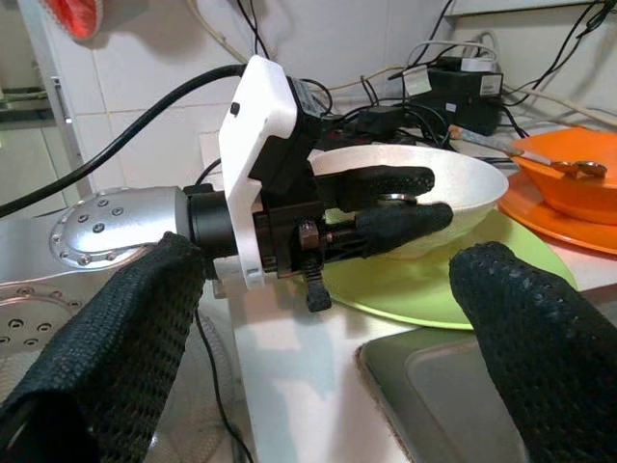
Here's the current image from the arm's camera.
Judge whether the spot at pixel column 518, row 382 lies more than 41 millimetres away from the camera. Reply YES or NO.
YES
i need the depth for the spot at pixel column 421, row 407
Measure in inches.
~7.7 inches
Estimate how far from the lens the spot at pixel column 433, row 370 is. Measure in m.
~0.215 metres
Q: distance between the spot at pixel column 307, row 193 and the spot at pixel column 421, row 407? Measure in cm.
~12.2 centimetres
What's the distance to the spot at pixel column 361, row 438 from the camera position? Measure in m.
~0.184 metres
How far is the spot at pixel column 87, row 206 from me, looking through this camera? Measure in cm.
~18.4 centimetres
